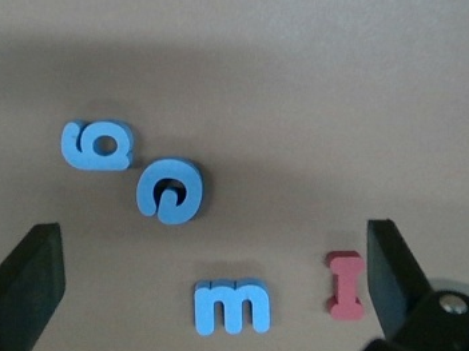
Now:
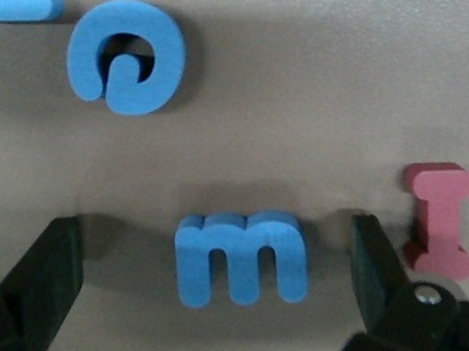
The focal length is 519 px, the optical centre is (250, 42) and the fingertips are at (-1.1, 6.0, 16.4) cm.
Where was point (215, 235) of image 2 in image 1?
[217, 292]
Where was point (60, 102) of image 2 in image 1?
[132, 218]
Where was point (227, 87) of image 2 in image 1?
[226, 206]
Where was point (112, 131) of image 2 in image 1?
[161, 234]
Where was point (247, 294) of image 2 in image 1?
[235, 327]
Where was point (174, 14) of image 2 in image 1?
[197, 166]
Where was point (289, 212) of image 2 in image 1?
[260, 279]
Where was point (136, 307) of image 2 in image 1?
[169, 336]
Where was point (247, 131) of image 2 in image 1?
[237, 232]
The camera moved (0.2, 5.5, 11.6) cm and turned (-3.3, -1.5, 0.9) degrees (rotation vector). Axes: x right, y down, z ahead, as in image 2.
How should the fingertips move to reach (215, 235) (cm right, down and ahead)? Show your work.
In image 1: (217, 292)
Lens distortion: small, but the shift is too small to rely on once the turn is undone
Depth: about 14.2 cm
Right of the camera = (x - centre x) * depth / focal length = (215 - 250) * 14.2 / 519 = -1.0 cm
Down from the camera = (y - centre y) * depth / focal length = (235 - 42) * 14.2 / 519 = 5.3 cm
From the fingertips = (right, down, depth) - fingertips = (-1.0, 5.3, 14.2) - (-1.1, 6.0, 16.4) = (0.1, -0.7, -2.2) cm
Would the fingertips close on that exact spot? yes
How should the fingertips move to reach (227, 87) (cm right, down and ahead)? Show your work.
In image 1: (226, 206)
Lens distortion: small
Corrected for the turn = (226, 206) rotated by (3.3, 1.5, -0.9) degrees = (242, 174)
Disparity in y = 174 - 87 = 87 px
Pixels from centre = 174 - 42 = 132 px
Depth = (focal length * move down - pixels from centre * move ahead) / disparity = (519 * 5.5 - 132 * 11.6) / 87 = (2854.5 - 1531.2) / 87 = 1323.3 / 87 = 15.2 cm
Right of the camera = (x - centre x) * depth / focal length = (227 - 250) * 15.2 / 519 = -0.7 cm
Down from the camera = (y - centre y) * depth / focal length = (87 - 42) * 15.2 / 519 = 1.3 cm
From the fingertips = (right, down, depth) - fingertips = (-0.7, 1.3, 15.2) - (-1.1, 6.0, 16.4) = (0.4, -4.7, -1.2) cm
Would the fingertips close on that exact spot? no
